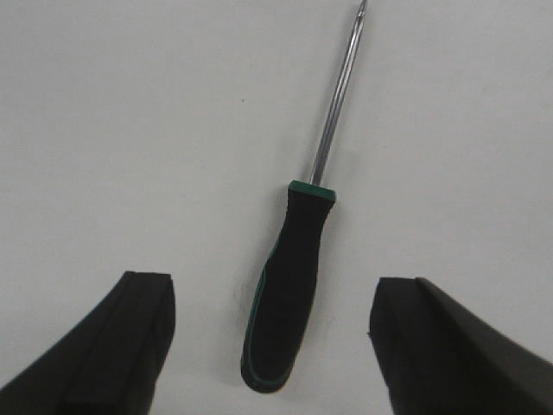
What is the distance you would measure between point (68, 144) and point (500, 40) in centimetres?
24.4

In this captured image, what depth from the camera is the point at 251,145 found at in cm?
24.0

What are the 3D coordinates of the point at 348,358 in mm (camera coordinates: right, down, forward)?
(41, 95, 247)

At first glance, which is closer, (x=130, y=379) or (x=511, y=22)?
(x=130, y=379)

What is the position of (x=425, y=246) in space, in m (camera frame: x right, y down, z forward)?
(0.084, 0.030, 0.244)

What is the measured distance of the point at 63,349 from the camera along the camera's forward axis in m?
0.08

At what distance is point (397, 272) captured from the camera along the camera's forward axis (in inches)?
9.64

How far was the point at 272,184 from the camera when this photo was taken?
0.792 feet

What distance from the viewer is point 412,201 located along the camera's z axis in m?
0.24

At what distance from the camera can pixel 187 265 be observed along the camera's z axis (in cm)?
24.4

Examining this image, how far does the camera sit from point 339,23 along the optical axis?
0.24 metres

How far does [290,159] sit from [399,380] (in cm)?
16.0

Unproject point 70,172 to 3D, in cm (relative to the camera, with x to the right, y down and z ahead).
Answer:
(-11.5, -1.2, 24.1)

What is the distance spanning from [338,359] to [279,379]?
4.0 centimetres

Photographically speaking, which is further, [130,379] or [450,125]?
[450,125]

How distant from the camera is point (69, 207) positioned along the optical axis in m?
0.24

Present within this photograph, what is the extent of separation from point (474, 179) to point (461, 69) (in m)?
0.06

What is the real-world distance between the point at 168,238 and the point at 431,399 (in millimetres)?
189

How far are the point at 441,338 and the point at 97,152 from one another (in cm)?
20.8

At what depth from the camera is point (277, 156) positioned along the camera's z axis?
0.24m
